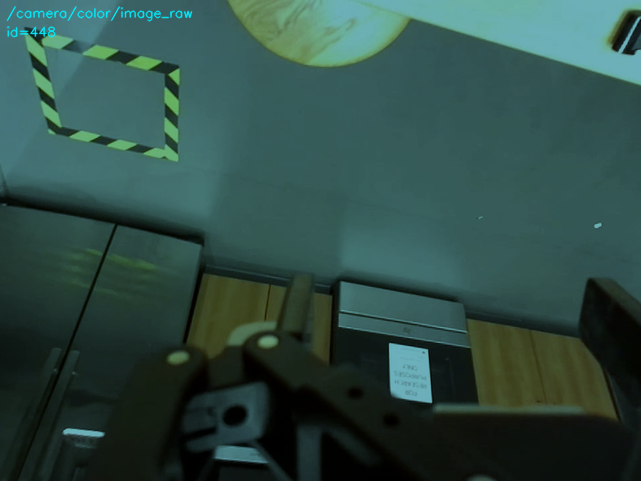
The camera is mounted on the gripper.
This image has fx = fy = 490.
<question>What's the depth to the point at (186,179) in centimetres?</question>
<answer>217</answer>
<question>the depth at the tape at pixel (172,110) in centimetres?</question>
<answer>190</answer>
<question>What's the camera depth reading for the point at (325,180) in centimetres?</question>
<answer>212</answer>
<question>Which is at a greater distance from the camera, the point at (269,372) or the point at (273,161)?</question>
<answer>point at (273,161)</answer>
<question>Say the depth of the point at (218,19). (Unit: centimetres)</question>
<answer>161</answer>
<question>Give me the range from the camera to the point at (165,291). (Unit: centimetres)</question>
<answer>226</answer>
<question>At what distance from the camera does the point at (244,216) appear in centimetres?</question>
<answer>234</answer>
